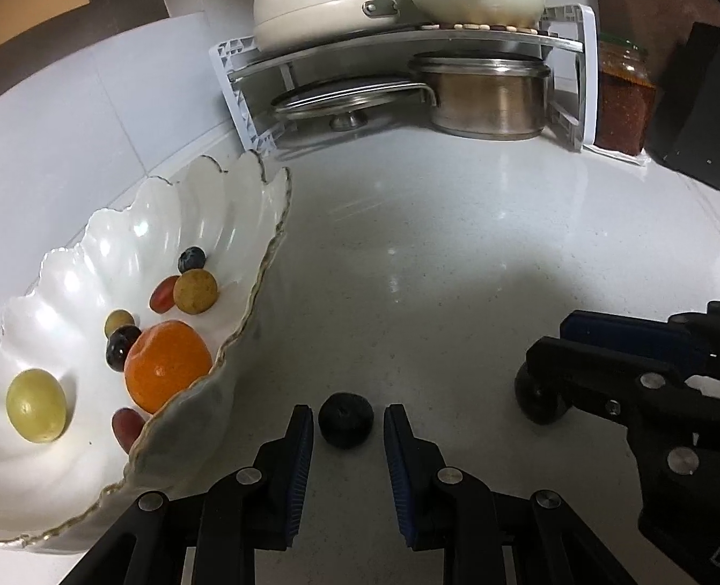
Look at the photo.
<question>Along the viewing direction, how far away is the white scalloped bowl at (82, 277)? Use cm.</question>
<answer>21.5</answer>
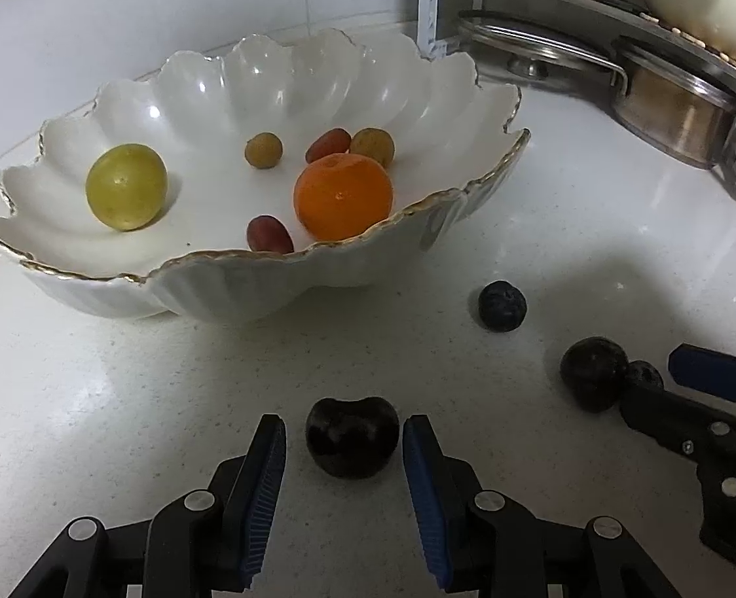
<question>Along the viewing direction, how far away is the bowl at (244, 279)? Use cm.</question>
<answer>10.5</answer>
